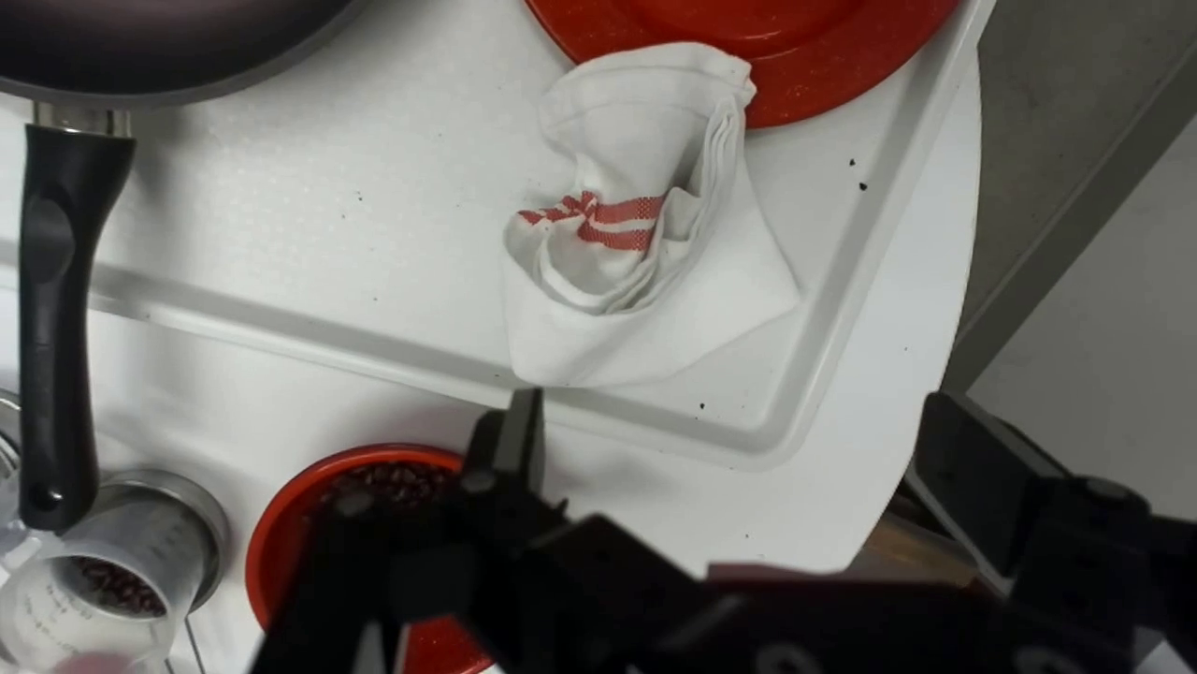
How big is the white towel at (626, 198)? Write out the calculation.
True size ≈ 17.4 cm
Edges: (597, 59), (665, 377)
Size in the image = sqrt((665 - 597)^2 + (377 - 59)^2) = 325 px
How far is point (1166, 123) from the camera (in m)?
1.114
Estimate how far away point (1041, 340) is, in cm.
114.1
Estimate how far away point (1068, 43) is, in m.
1.123
